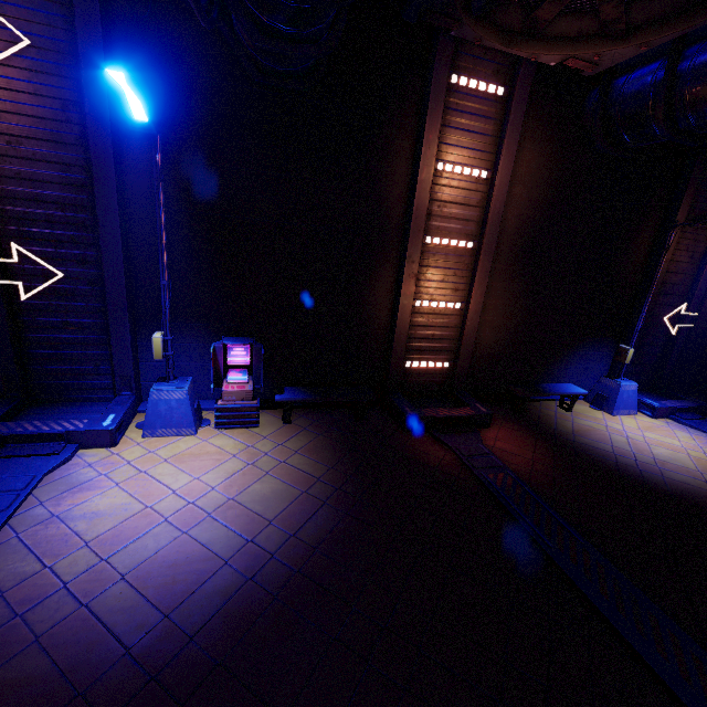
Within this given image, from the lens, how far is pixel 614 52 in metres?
6.67

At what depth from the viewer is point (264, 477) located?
21.7 feet

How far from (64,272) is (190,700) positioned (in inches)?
302

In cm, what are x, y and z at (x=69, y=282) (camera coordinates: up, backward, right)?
(147, -732, -589)

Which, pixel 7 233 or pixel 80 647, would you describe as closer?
pixel 80 647

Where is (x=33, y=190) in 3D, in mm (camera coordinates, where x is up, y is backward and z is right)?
(3090, -6703, -6064)

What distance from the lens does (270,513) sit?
19.1 ft

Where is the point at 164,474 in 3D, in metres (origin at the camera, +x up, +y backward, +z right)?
(-2.20, -6.42, -3.44)

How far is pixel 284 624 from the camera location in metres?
4.19

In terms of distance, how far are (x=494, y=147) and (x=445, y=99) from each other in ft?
5.49

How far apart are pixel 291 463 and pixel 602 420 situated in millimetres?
9496

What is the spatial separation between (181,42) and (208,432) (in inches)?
305

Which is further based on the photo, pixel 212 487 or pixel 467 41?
pixel 467 41

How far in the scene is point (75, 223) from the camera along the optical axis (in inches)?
277

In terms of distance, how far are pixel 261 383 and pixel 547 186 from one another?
921 cm

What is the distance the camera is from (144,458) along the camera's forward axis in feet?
22.2

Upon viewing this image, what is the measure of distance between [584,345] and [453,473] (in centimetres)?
780

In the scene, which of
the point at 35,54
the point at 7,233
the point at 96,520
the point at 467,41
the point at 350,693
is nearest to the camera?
the point at 350,693

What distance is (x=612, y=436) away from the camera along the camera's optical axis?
9719mm

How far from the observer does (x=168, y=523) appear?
541 centimetres

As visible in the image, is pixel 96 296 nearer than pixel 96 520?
No

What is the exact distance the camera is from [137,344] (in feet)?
27.0

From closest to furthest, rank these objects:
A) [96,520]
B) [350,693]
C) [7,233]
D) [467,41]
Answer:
[350,693]
[96,520]
[7,233]
[467,41]
